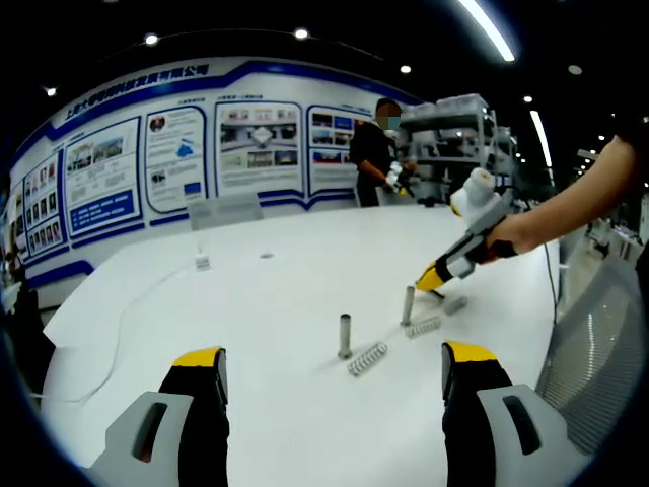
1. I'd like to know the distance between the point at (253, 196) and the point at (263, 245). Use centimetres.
65.8
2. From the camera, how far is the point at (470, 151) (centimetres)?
182.3
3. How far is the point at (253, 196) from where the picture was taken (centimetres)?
118.2
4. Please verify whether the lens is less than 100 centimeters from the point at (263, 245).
Yes.
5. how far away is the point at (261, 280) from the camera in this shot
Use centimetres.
41.9
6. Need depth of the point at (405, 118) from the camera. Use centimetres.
242.2
